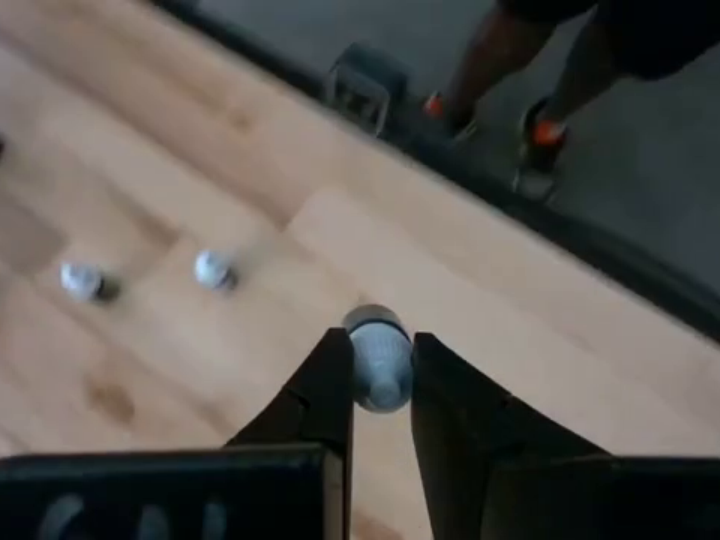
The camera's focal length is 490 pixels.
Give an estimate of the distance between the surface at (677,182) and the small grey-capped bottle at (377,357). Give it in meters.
The direct distance between the surface at (677,182) and the small grey-capped bottle at (377,357) works out to 1.473 meters.
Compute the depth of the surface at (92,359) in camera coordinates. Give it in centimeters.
From where the picture was taken, the surface at (92,359) is about 31.1 centimeters away.
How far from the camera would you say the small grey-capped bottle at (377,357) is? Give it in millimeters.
Measured from the camera, the small grey-capped bottle at (377,357) is 99 millimeters away.
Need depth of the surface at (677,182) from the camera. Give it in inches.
The camera sees the surface at (677,182) at a depth of 50.7 inches.
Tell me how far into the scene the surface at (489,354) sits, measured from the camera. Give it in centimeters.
The estimated depth of the surface at (489,354) from the camera is 31.6 centimeters.
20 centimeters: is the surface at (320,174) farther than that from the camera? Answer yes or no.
yes
